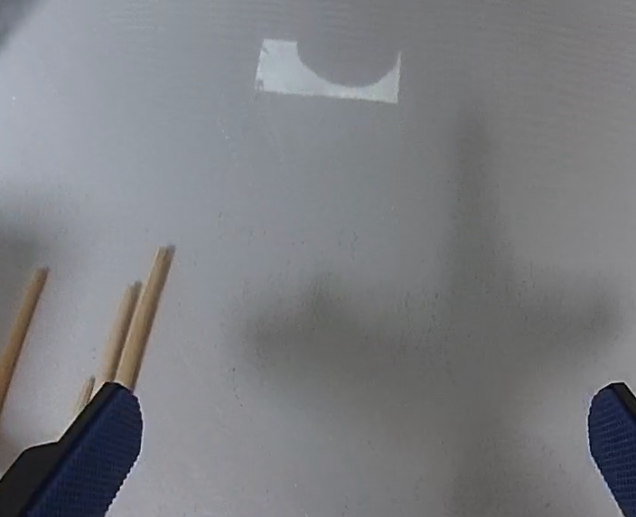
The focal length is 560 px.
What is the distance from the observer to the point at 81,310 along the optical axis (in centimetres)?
22.6

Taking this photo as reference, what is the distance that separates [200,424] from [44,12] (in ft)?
0.849

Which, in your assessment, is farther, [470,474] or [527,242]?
[527,242]

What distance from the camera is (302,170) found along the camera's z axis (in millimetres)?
242

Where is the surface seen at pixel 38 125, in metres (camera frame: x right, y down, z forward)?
(-0.148, -0.067, 0.260)

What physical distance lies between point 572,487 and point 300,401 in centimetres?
11.3

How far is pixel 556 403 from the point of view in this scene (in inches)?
7.97

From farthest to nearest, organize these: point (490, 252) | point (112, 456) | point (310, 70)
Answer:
point (310, 70) > point (490, 252) > point (112, 456)

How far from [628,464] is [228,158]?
0.669ft

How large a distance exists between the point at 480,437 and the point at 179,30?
0.806 feet

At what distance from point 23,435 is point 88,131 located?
0.481ft

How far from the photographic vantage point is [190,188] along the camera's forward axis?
0.242 m

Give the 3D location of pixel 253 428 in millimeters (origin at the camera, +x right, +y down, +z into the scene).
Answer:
(-26, 65, 207)

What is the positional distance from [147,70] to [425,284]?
0.573 feet

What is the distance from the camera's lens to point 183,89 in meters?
0.260

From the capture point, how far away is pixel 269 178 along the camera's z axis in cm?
24.1

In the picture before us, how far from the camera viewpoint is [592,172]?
9.22 inches

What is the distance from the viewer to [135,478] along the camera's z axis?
20.2 cm

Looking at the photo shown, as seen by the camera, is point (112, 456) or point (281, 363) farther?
point (281, 363)

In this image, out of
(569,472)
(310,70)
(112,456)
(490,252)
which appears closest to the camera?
(112,456)

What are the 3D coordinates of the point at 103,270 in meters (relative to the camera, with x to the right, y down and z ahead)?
(-0.094, 0.006, 0.232)

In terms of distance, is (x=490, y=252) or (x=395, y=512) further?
(x=490, y=252)

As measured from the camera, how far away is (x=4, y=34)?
286 millimetres
